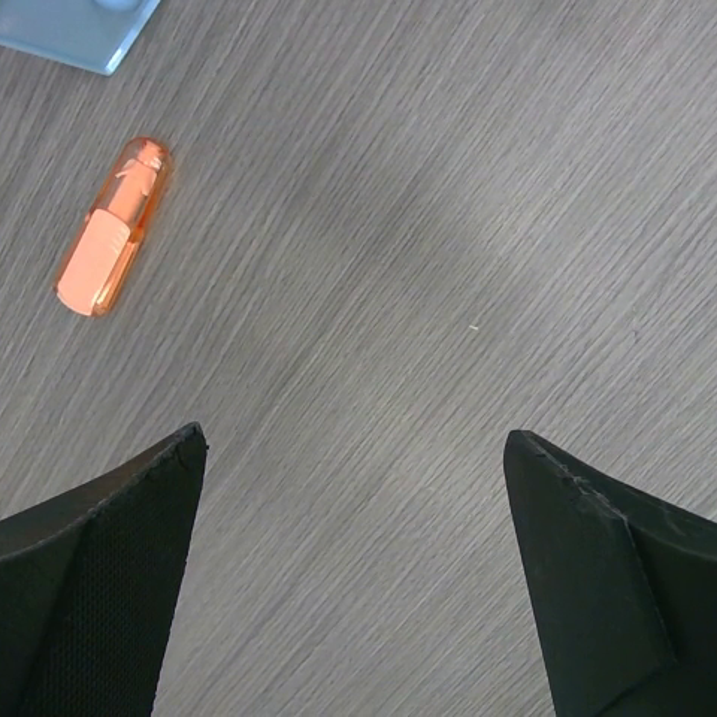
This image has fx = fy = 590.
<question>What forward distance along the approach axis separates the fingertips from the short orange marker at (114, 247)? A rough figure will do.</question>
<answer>5 in.</answer>
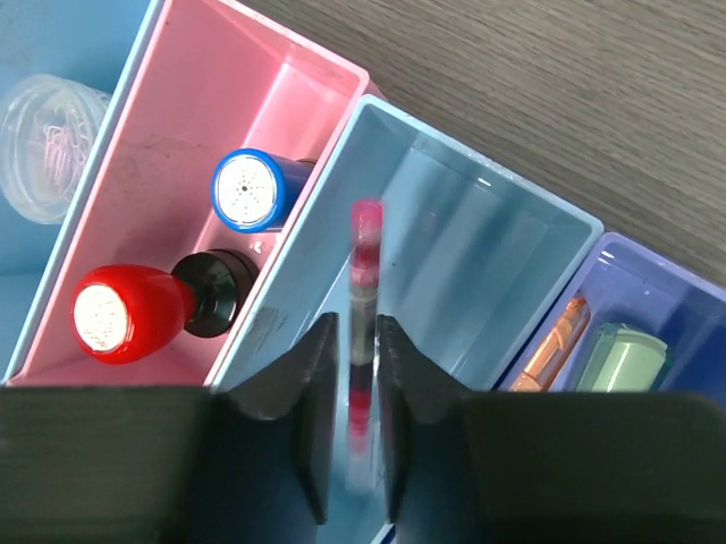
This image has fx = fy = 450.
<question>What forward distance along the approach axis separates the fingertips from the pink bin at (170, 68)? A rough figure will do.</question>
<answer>3 in.</answer>
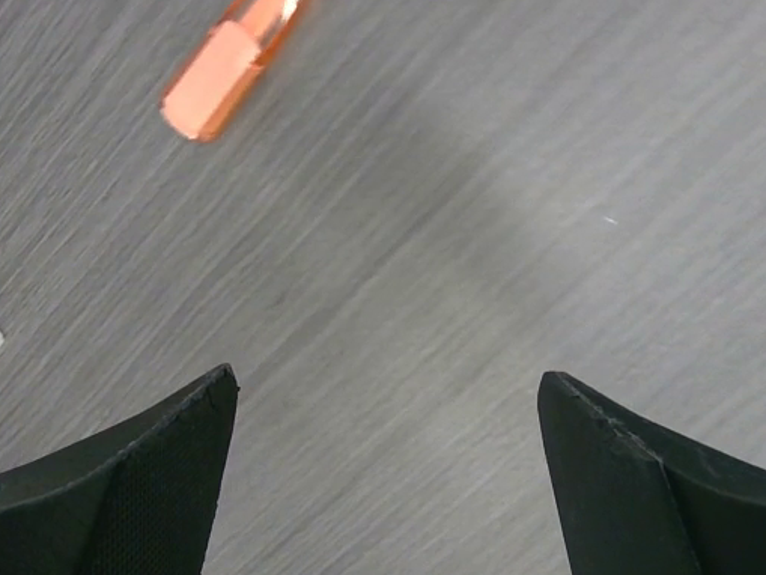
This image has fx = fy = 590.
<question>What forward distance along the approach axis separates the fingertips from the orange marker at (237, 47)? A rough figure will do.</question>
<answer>6 in.</answer>
